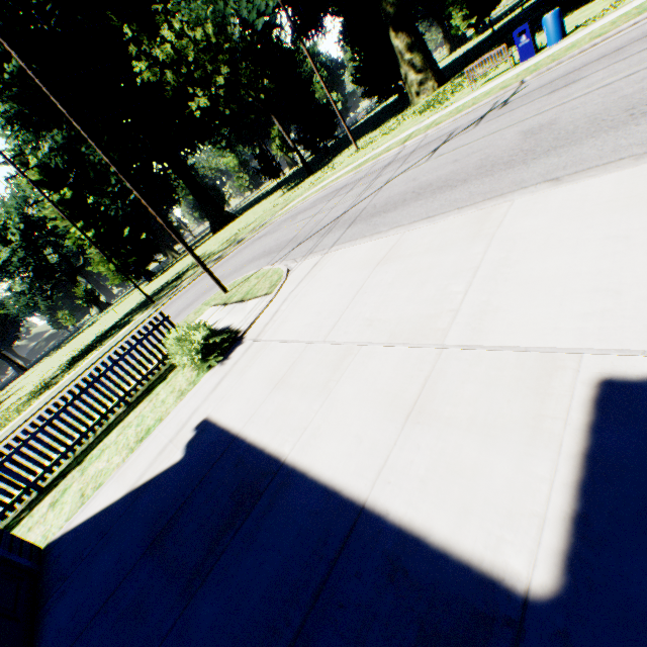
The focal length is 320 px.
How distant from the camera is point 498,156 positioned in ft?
23.6

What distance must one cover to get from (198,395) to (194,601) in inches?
157

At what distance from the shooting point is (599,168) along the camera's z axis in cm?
457

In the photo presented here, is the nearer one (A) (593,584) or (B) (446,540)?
(A) (593,584)

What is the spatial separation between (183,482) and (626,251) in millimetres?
5943

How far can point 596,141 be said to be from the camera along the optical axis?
5.21m

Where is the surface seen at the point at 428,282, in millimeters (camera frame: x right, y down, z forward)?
(1557, -609, 4812)

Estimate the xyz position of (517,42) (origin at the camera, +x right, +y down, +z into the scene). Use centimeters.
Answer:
(815, -1181, 1362)

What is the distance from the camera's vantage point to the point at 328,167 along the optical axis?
91.8 feet

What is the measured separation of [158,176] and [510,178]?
6026 cm

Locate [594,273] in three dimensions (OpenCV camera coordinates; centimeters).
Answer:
(270, -50, 321)

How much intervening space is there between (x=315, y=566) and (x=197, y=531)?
1782mm

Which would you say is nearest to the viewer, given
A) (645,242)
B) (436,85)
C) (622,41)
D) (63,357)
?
(645,242)

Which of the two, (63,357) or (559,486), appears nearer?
(559,486)

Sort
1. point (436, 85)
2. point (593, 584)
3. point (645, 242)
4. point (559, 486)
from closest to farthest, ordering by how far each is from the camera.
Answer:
point (593, 584) → point (559, 486) → point (645, 242) → point (436, 85)

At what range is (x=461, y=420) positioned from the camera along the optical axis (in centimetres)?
288

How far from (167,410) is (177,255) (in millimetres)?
71553

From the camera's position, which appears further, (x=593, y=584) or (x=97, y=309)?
(x=97, y=309)

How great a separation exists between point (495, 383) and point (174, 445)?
5141 mm

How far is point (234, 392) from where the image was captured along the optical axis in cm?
580

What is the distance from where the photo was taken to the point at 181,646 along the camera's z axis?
2.76 meters

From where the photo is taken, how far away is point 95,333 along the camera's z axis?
36.7 metres

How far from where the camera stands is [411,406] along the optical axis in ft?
10.8
